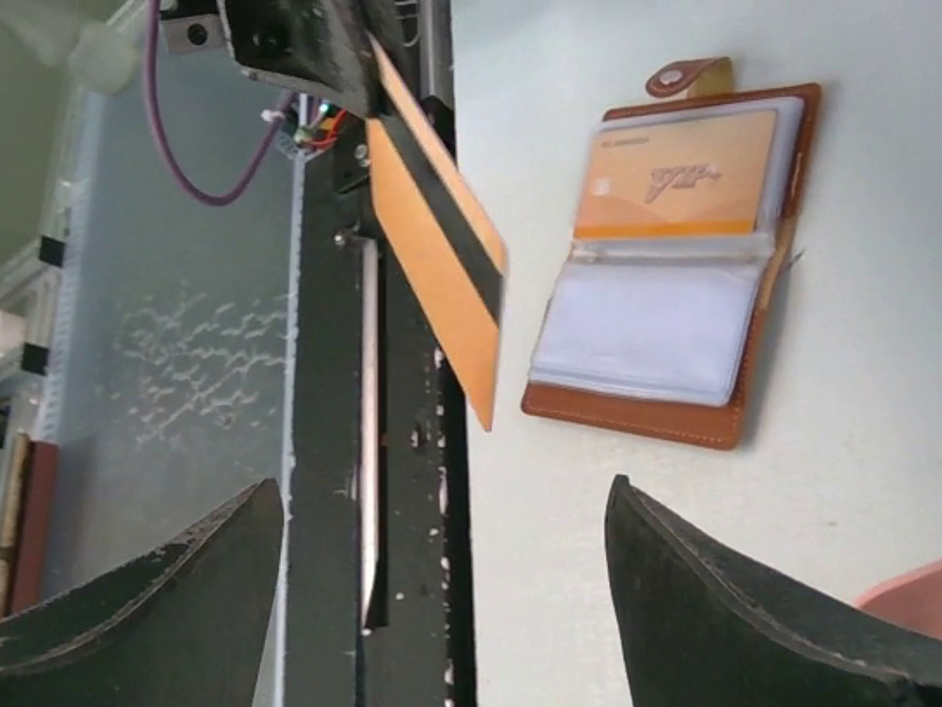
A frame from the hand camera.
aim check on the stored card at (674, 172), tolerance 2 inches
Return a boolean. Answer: false
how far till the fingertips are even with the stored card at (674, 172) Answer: Still 20.7 centimeters.
